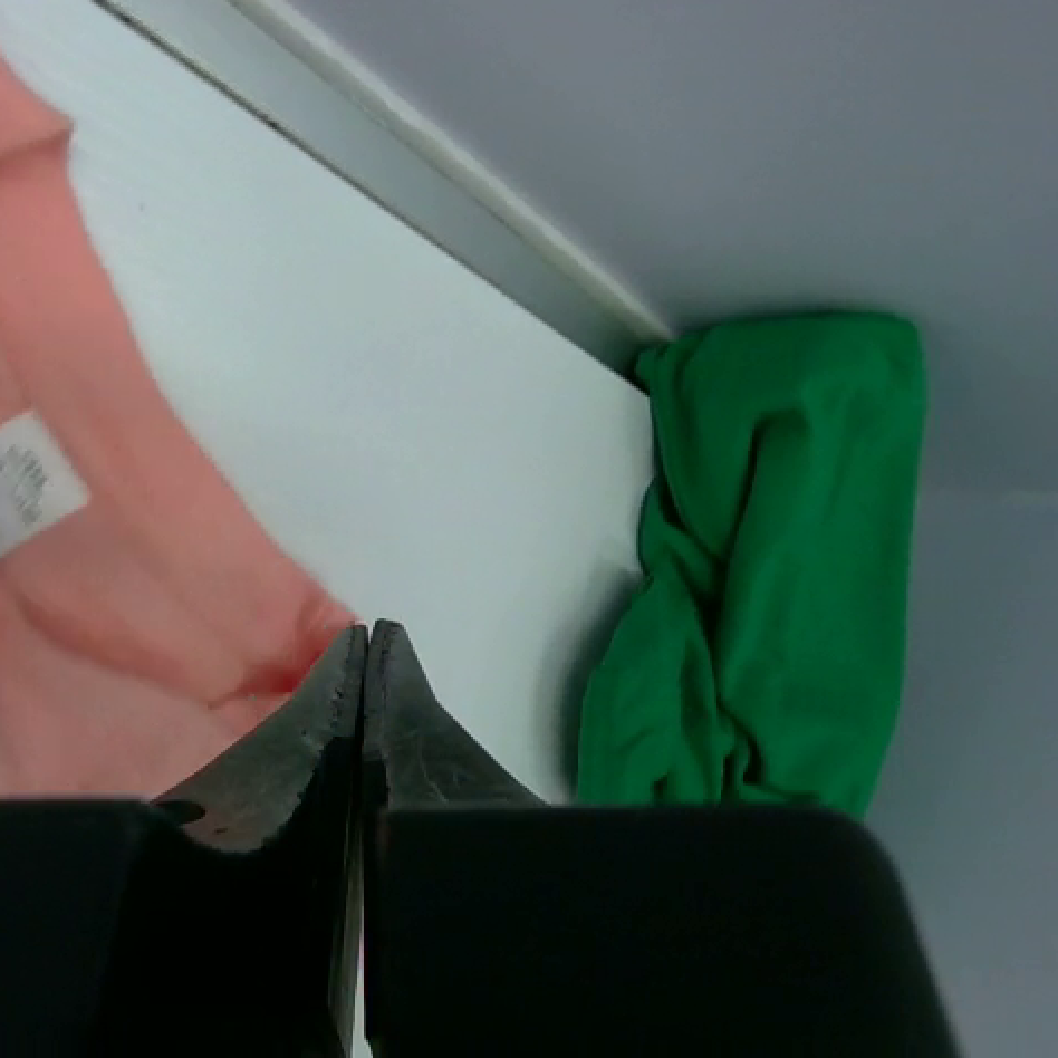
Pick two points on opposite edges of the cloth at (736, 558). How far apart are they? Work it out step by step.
Physical span: about 10.4 cm
Opposite edges: (641, 551), (906, 572)
Span in pixels = sqrt((906 - 641)^2 + (572 - 551)^2) = 266 px
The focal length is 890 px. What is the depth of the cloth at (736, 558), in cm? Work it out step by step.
Depth = focal length * physical span / span in pixels = 890 * 10.4 / 266 = 34.8 cm
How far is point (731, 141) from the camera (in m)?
0.243
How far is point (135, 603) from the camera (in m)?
0.206
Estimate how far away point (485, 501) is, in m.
0.290
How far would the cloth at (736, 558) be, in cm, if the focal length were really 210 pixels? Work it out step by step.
Depth = focal length * physical span / span in pixels = 210 * 10.4 / 266 = 8.2 cm
